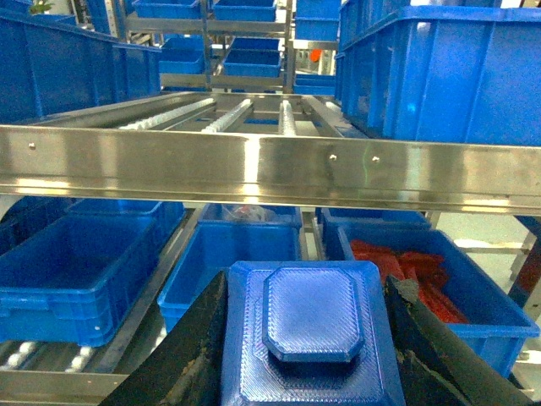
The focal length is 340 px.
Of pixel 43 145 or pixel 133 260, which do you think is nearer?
pixel 43 145

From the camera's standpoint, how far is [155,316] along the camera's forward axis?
3.047ft

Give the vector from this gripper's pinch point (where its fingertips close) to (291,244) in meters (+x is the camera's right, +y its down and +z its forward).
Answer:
(0.034, 0.084, 1.008)

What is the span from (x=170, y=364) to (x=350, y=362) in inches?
1.38

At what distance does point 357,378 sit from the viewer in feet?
0.22

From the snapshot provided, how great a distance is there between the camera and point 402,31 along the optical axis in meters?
0.42

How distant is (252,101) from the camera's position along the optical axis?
52.00 inches

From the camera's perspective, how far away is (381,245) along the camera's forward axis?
1135 millimetres

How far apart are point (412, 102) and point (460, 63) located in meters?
0.07

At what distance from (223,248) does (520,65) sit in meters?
0.90

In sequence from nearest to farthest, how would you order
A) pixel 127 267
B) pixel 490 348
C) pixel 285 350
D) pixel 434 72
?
pixel 285 350 < pixel 434 72 < pixel 490 348 < pixel 127 267

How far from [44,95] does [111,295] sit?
0.47 m

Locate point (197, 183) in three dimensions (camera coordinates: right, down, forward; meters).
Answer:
(-0.113, -0.041, 0.481)

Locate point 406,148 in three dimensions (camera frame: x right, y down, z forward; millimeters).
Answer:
(169, -85, 451)

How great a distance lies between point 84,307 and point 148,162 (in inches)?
18.86

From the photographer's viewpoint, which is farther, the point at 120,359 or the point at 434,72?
the point at 120,359

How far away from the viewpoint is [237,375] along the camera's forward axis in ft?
0.23

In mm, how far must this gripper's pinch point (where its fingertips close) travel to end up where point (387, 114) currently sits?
423

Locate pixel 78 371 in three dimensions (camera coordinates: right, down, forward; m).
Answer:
(-0.445, 0.356, 0.757)

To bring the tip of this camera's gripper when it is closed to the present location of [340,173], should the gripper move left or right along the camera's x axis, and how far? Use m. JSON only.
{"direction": "right", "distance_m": 0.077}

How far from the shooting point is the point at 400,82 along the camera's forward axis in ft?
1.45

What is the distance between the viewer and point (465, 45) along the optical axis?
412 mm

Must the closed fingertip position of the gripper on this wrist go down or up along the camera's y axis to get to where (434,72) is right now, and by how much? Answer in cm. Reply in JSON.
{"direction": "up", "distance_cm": 19.9}

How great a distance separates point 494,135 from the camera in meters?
0.46

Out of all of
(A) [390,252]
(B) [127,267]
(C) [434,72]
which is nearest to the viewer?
(C) [434,72]

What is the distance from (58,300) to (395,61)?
807 millimetres

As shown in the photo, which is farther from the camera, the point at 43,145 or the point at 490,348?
the point at 490,348
